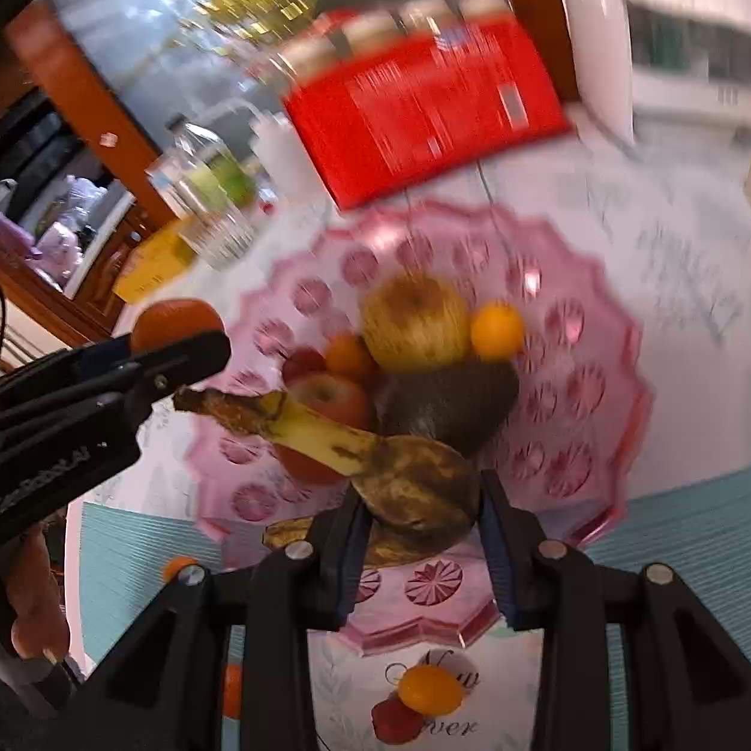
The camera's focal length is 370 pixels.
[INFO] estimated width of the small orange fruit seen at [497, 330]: 3.1 centimeters
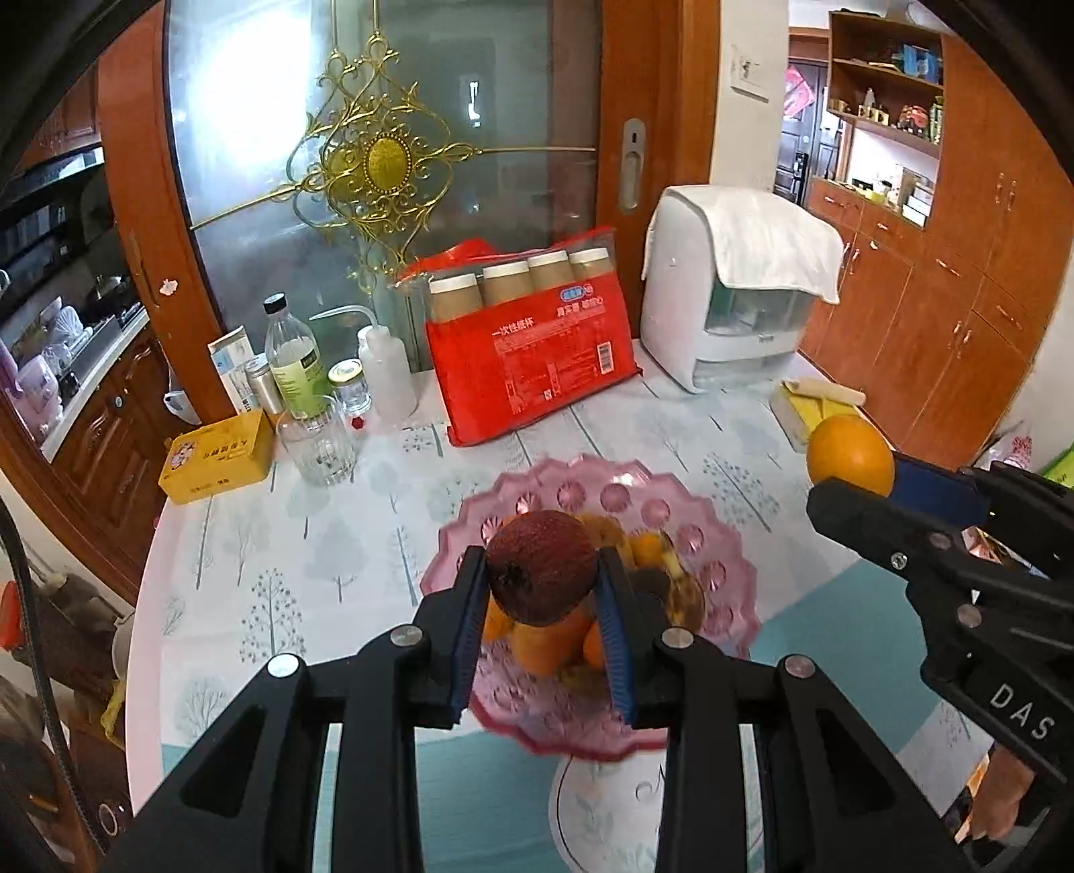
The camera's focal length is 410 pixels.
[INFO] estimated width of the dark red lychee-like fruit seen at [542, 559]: 3.1 centimeters
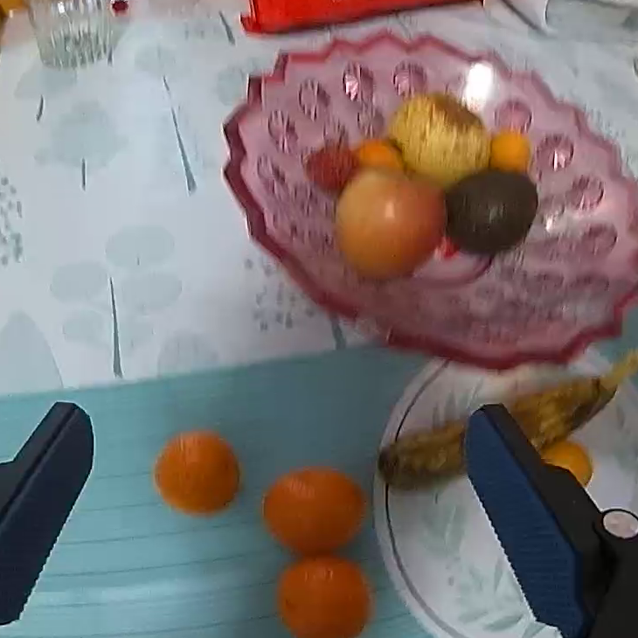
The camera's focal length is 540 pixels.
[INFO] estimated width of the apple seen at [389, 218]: 6.3 centimeters
